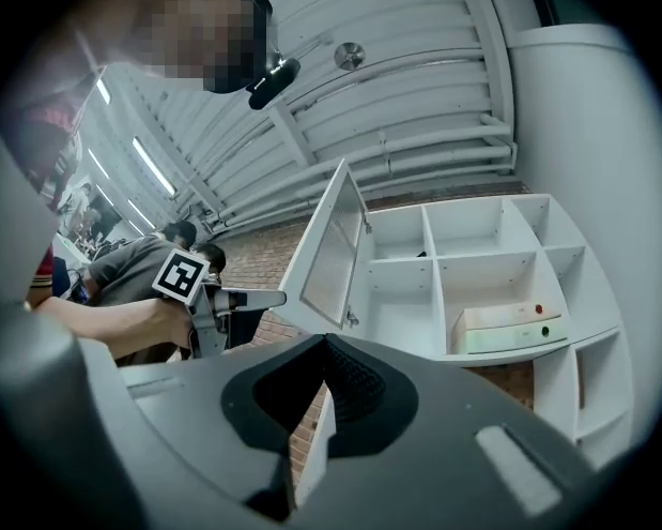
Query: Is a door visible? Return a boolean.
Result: true
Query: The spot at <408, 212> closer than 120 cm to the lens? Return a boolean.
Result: true
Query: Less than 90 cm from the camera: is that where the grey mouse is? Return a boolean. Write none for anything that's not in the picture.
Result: none
